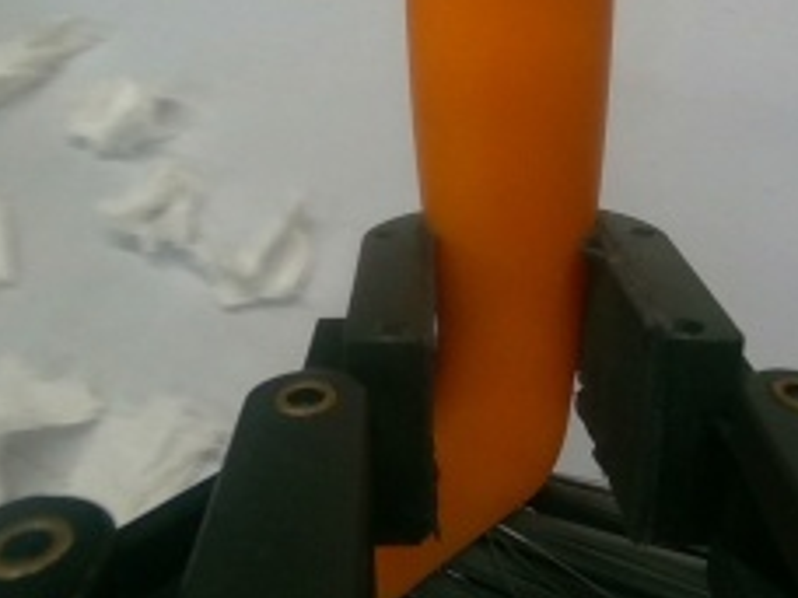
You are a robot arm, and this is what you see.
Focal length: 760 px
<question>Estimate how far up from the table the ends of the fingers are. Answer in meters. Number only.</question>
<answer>0.096</answer>
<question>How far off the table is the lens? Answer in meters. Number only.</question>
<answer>0.193</answer>
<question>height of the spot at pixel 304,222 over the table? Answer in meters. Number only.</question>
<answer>0.000</answer>
